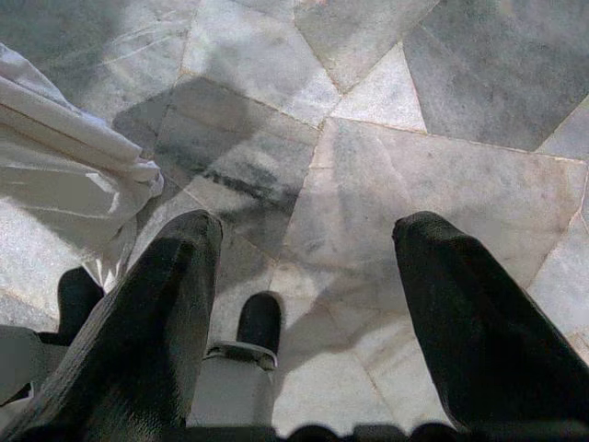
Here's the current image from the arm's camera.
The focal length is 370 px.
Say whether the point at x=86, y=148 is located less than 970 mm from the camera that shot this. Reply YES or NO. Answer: YES
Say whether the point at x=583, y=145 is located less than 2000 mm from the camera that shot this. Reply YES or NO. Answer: YES
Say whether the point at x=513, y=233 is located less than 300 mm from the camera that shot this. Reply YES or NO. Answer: NO
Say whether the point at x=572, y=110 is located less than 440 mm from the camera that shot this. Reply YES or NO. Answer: NO
